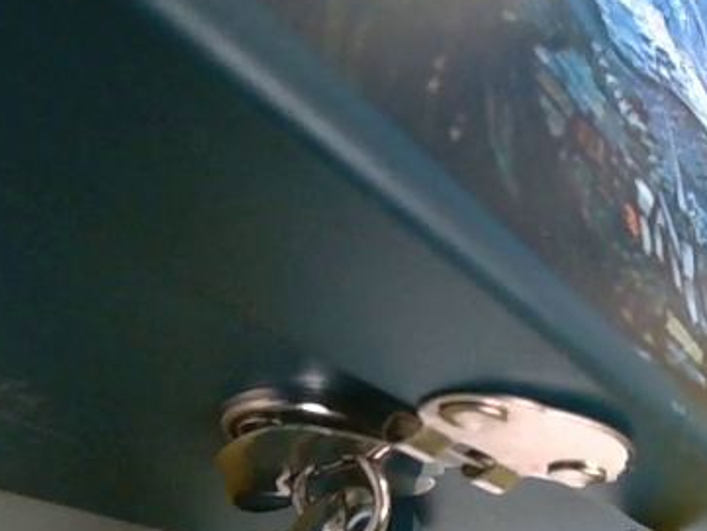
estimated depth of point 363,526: 0.075 metres
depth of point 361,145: 0.039 metres
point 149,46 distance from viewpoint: 0.035 metres
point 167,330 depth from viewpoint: 0.059 metres
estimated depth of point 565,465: 0.062 metres
